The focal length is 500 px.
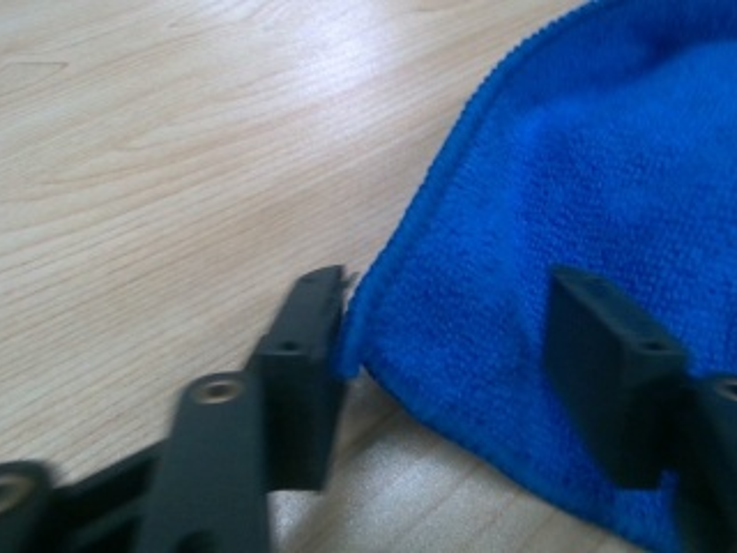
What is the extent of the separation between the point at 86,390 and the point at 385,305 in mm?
73

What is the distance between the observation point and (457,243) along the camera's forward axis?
0.305ft

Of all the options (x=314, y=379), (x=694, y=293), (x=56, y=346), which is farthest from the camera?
(x=56, y=346)

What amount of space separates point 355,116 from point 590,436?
0.388 ft

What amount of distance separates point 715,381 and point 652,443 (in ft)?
0.039

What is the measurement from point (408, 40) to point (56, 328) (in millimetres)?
142

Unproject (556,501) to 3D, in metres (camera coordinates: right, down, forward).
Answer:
(0.033, 0.039, 0.086)

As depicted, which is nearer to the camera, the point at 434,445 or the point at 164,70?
the point at 434,445

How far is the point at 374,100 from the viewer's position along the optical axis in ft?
0.528

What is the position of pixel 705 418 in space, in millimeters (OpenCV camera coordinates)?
(41, 17, 59)

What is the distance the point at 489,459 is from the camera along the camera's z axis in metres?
0.090

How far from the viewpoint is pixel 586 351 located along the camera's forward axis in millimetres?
76

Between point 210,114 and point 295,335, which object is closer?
point 295,335

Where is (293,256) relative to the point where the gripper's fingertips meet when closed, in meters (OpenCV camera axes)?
(-0.035, -0.013, 0.017)

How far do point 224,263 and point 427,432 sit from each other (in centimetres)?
6.6

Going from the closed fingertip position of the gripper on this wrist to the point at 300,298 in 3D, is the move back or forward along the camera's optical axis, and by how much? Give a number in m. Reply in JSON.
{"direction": "back", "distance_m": 0.029}

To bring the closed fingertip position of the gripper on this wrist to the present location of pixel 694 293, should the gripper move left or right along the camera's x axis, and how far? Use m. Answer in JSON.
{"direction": "right", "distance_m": 0.045}

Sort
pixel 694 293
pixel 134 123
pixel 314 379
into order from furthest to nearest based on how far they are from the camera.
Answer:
pixel 134 123 > pixel 694 293 > pixel 314 379

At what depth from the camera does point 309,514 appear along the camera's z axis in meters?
0.098

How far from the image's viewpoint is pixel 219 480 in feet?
0.174

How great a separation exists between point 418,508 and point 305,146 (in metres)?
0.104

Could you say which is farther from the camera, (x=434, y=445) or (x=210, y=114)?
(x=210, y=114)

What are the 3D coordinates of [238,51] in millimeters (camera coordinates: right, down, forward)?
(-45, -78, 176)

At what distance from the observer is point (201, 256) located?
0.131 meters

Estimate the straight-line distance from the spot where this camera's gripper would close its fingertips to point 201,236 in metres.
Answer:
0.066

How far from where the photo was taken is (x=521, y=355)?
9.2cm

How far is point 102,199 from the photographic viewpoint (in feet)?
0.466
